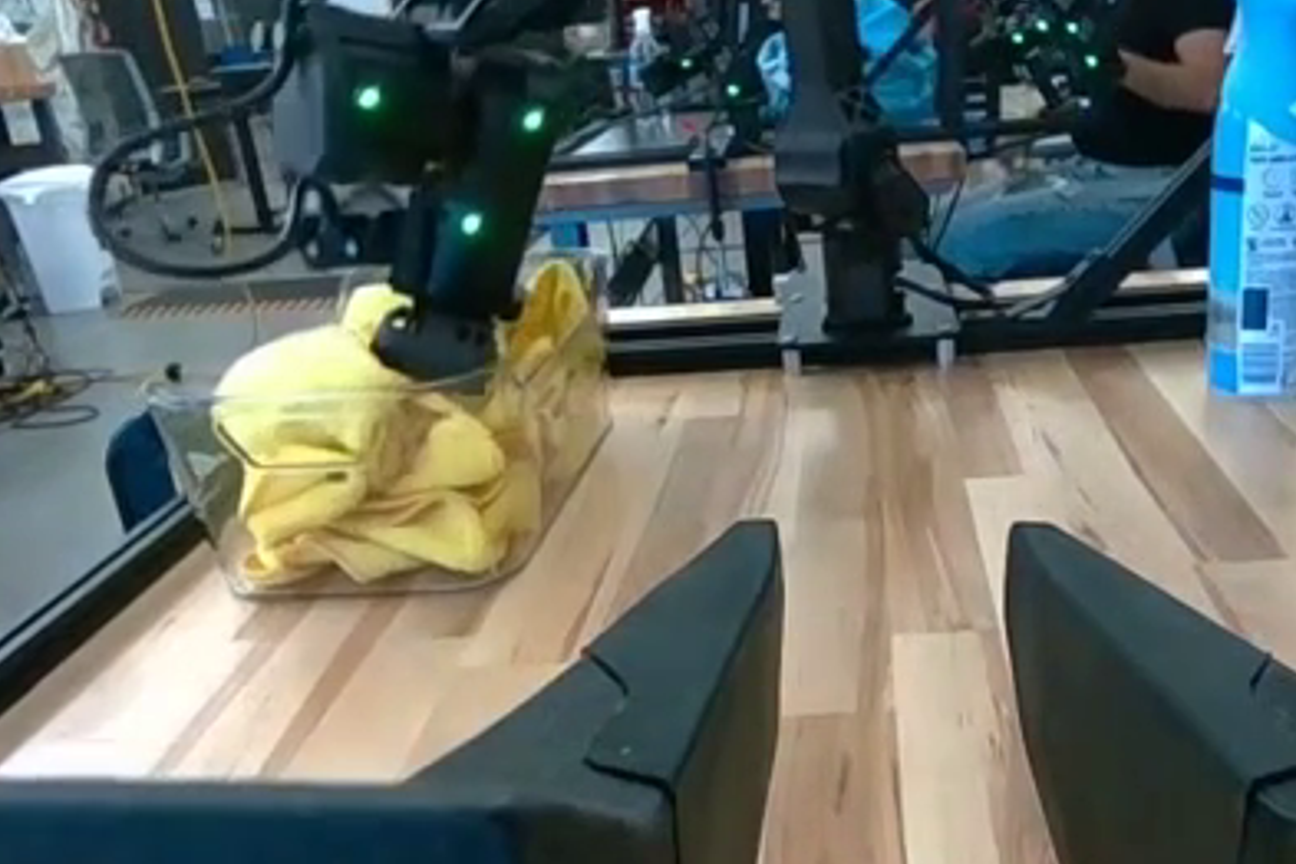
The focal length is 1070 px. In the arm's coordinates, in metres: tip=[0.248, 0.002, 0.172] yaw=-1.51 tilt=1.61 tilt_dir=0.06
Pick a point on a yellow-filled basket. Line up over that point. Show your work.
Yellow-filled basket: at (374, 483)
Going straight down, the gripper lands: below the image
Error right in the image ≈ -0.220 m
Error up in the image ≈ 0.352 m
Image right, in the arm's axes = (cos(yaw), sin(yaw)) = (cos(-1.51), sin(-1.51)) = (0.061, -0.998)
Image up, in the arm's axes = (-sin(yaw), cos(yaw)) = (0.998, 0.061)
Move = error right * image right + error up * image up = -0.220 * (0.061, -0.998) + 0.352 * (0.998, 0.061) = (0.338, 0.241) m
New position = tip + move = (0.248, 0.002) + (0.338, 0.241) = (0.586, 0.243) m
Distance to move = sqrt(0.338^2 + 0.241^2) = 0.415 m
Already lined up (within 0.02 m)? 0.415 >= 0.02, so no
